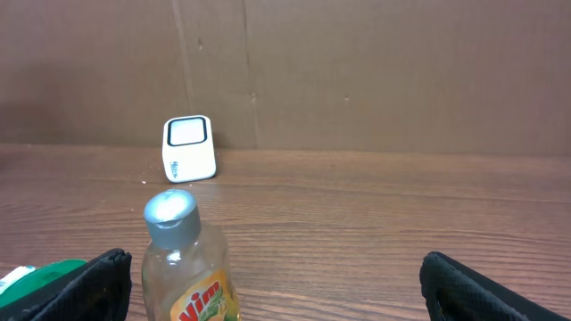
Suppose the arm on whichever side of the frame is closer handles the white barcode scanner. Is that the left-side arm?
yes
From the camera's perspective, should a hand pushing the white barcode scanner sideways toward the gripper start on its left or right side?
left
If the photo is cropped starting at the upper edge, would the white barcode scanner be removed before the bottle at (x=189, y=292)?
yes
